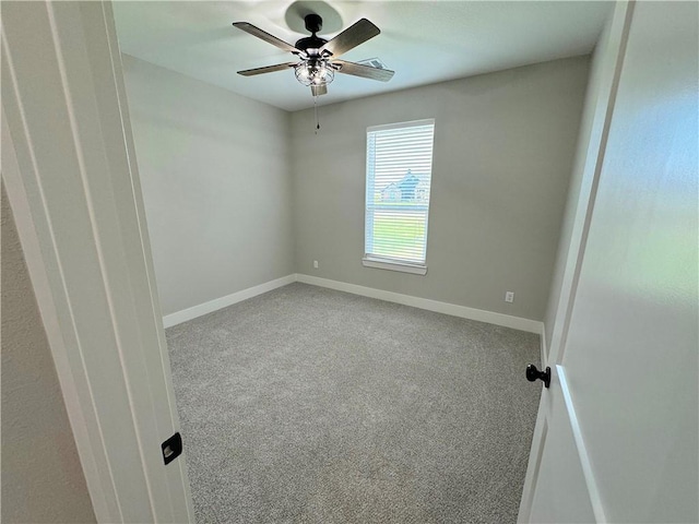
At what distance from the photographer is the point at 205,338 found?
2834mm

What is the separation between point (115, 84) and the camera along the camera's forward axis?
0.43 m

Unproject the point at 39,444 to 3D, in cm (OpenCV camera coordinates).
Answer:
(-46, 27, 42)

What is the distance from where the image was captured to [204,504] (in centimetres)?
133

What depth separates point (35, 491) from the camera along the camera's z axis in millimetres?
426

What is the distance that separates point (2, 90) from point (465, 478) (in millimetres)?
1977

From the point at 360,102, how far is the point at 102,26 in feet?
11.8

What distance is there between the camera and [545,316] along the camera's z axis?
2820 mm

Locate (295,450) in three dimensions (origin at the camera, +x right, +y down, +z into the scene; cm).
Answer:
(-30, 106, 160)

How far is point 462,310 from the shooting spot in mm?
3352

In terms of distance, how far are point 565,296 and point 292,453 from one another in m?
1.54

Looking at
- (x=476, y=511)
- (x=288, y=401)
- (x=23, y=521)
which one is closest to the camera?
(x=23, y=521)

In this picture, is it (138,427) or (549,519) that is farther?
(549,519)

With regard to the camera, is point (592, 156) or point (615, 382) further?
point (592, 156)

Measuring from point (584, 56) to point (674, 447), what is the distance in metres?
3.24

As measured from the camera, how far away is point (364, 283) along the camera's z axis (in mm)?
4035

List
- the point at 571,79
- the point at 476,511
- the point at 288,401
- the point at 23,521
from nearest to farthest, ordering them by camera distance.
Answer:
the point at 23,521 → the point at 476,511 → the point at 288,401 → the point at 571,79

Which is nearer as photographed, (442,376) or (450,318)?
(442,376)

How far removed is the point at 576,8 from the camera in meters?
1.79

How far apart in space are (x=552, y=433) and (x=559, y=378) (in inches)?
6.3

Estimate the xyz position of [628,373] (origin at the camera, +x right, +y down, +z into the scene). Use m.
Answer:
(0.44, 0.18, 0.45)

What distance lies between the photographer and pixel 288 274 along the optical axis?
457 cm

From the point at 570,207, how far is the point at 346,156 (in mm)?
2573
